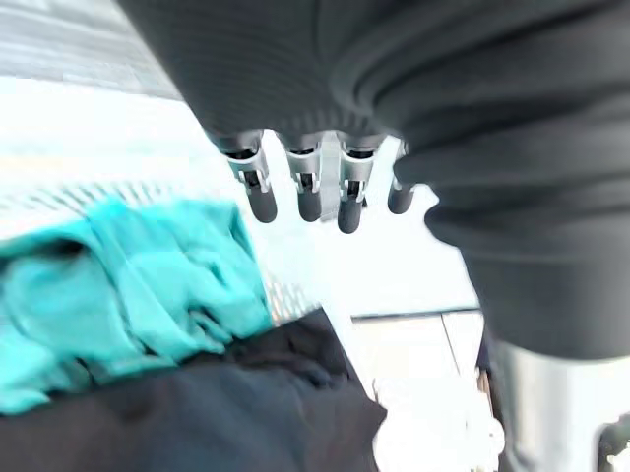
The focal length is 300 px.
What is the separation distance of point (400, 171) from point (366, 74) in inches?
0.89

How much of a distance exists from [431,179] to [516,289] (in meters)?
0.03

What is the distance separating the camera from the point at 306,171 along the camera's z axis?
6.08 inches

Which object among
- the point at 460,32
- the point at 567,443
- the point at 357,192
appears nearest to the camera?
the point at 460,32

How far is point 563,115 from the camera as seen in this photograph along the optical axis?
0.161 feet

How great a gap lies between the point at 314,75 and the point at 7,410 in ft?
0.76

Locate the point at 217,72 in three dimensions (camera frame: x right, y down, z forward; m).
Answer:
(-0.026, -0.042, 0.072)

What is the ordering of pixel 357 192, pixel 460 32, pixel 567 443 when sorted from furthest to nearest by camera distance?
pixel 357 192, pixel 567 443, pixel 460 32

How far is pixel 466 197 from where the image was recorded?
66 millimetres

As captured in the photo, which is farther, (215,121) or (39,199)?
(39,199)

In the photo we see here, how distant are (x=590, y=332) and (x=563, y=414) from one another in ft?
0.08

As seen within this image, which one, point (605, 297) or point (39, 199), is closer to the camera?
point (605, 297)

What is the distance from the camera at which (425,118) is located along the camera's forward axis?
0.06 meters

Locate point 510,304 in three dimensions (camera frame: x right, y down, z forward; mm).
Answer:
(43, 14, 69)

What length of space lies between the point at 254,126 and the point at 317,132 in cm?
1.9

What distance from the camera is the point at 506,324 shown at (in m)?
0.07

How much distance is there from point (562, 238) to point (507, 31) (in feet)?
0.12

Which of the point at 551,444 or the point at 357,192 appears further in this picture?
the point at 357,192

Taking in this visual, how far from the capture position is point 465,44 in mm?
51

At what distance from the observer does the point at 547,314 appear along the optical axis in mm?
64

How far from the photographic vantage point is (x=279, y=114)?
85mm

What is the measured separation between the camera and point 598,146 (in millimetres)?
49

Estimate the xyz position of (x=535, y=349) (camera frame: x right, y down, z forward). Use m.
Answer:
(0.049, 0.024, 0.068)
